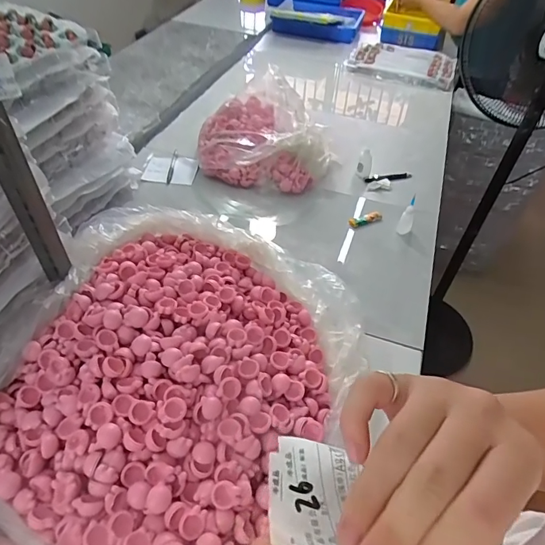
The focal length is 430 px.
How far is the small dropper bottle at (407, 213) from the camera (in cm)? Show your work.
Opposite edges: (415, 195), (401, 235)
Real size ≈ 9.4 cm
Size in the image = √((415 − 401)² + (235 − 195)²) = 42 px
Distance = focal length × real size / size in the image = 430 × 9.4 / 42 = 96.2 cm
